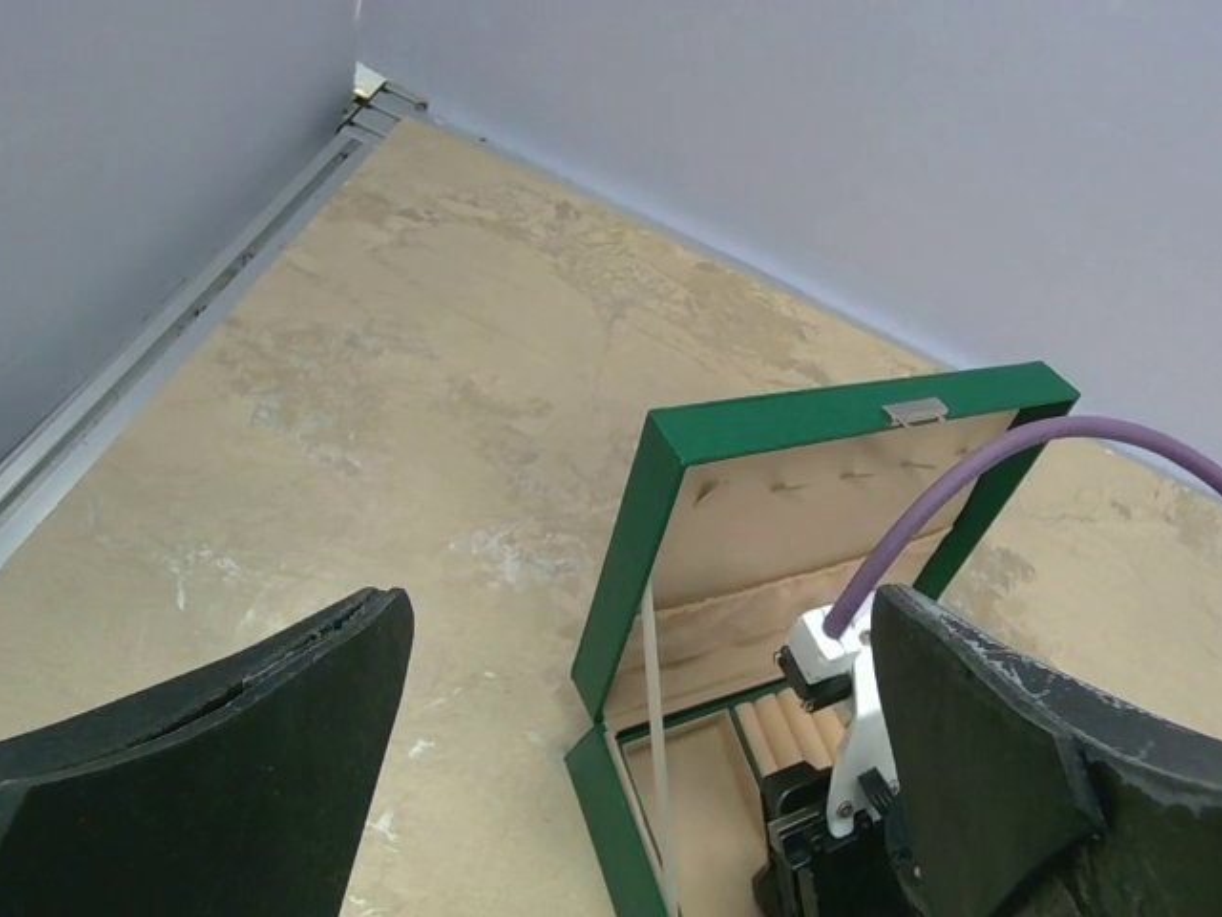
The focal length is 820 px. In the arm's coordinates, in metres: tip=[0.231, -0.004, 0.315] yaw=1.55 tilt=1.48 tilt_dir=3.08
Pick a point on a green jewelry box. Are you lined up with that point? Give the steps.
Green jewelry box: at (778, 478)
Going straight down, the gripper lands at: (430, 889)
Error right in the image ≈ 0.098 m
Error up in the image ≈ 0.136 m
Image right, in the arm's axes = (cos(yaw), sin(yaw)) = (cos(1.55), sin(1.55)) = (0.021, 1.000)
Image up, in the arm's axes = (-sin(yaw), cos(yaw)) = (-1.000, 0.021)
Move = error right × image right + error up × image up = 0.098 × (0.021, 1.000) + 0.136 × (-1.000, 0.021) = (-0.134, 0.101) m
Target = tip + move = (0.231, -0.004) + (-0.134, 0.101) = (0.097, 0.097) m
Distance to move = √((-0.134)² + 0.101²) = 0.168 m
Lined up (within 0.02 m)? 0.168 ≥ 0.02, so no
